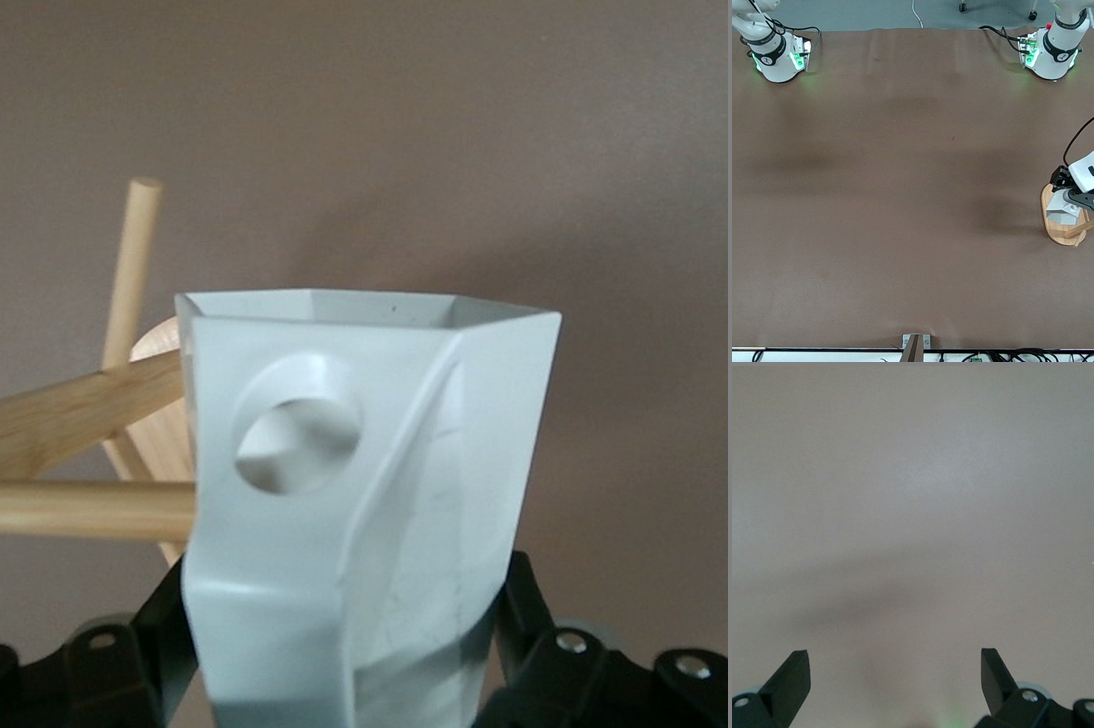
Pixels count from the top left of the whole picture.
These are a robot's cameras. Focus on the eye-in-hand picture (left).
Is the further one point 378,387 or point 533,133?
point 533,133

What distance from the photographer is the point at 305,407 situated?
103 millimetres

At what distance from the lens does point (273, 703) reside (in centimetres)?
9.8

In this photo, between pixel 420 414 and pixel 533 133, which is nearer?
pixel 420 414

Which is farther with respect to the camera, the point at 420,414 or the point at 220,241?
the point at 220,241

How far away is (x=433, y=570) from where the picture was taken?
0.116 m

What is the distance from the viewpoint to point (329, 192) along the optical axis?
36.1 cm

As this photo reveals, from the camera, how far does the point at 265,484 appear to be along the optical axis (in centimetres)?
9.9

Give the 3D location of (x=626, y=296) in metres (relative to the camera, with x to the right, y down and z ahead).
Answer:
(0.161, -0.041, 0.366)

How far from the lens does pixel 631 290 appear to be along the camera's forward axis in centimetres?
36.6

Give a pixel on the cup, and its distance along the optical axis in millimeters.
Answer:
(357, 520), 91 millimeters

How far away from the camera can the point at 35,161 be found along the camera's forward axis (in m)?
0.362

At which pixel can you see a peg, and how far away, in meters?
(44,507), 0.105 meters

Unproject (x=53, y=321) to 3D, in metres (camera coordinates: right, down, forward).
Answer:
(-0.187, -0.025, 0.373)

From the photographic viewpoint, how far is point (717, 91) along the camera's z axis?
1.154ft

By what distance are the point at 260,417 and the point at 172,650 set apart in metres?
0.065

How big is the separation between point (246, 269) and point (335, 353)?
0.279 metres

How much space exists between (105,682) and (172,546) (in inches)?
4.98

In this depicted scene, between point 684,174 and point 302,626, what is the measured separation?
0.370m
